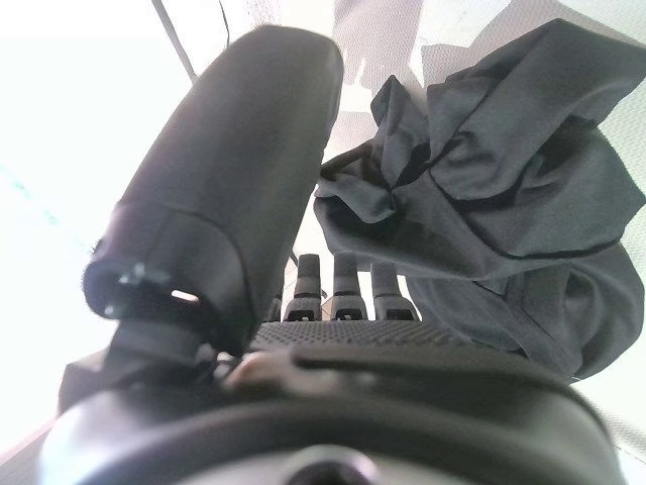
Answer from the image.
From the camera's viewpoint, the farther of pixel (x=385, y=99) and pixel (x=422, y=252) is pixel (x=385, y=99).
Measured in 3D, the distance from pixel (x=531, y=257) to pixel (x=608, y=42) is 151 millimeters.
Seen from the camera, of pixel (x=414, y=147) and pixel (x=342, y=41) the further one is pixel (x=342, y=41).
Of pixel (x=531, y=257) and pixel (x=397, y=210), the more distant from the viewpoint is pixel (x=397, y=210).
